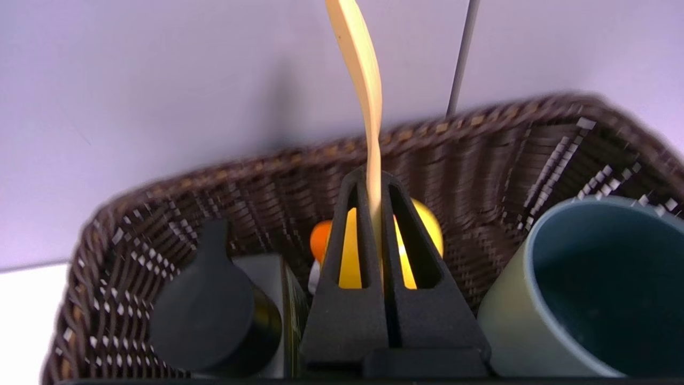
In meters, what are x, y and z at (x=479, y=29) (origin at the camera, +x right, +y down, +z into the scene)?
(0.062, -0.071, 0.151)

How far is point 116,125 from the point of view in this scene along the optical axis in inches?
6.76

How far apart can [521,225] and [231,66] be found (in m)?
0.221

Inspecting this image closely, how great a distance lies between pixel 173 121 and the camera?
0.174 m

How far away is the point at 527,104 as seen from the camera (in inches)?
7.43

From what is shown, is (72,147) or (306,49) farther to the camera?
(72,147)

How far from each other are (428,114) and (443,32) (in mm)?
49

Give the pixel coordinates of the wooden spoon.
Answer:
(363, 80)

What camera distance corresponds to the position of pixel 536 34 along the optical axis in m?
0.156

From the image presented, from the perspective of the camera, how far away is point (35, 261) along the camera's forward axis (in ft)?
0.900

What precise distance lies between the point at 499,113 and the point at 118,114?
0.197 m

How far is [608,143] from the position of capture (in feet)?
0.623

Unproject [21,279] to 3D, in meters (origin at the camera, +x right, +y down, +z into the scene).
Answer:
(-0.261, 0.073, 0.281)

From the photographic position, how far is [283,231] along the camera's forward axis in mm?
232

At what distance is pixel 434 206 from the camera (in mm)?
230

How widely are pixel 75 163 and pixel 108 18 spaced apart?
99 mm

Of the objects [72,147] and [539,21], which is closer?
[539,21]

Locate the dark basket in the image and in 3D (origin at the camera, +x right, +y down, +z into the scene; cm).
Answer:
[177, 203], at (-9.0, 0.7, 19.1)
